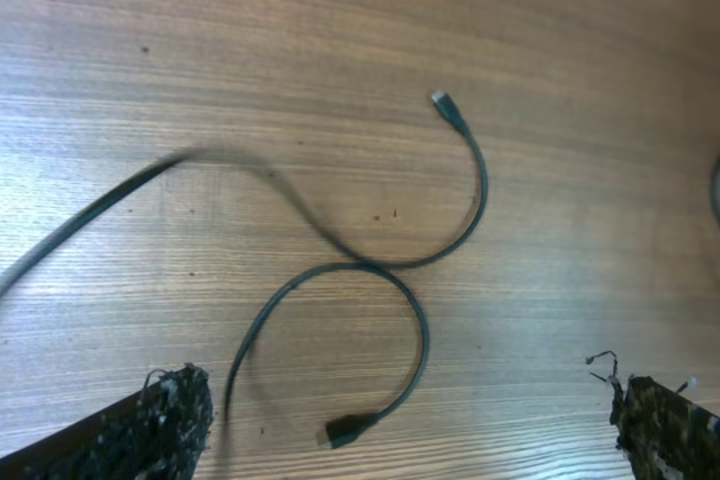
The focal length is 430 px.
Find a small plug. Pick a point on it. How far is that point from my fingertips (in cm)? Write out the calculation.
Where the fingertips would meet: at (417, 394), depth ≈ 9.5 cm
Small plug: at (343, 428), depth ≈ 36.4 cm
Forward = object depth − fingertip depth = 36.4 − 9.5 = 26.9 cm
Right of the fingertips ≈ -6.6 cm
Down from the fingertips ≈ 12.5 cm
Straight-line distance = √(forward² + right² + down²) = √(26.9² + (-6.6)² + 12.5²) = 30.4 cm
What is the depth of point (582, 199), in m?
0.445
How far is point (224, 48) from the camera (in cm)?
33.4
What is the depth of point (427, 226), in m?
0.389
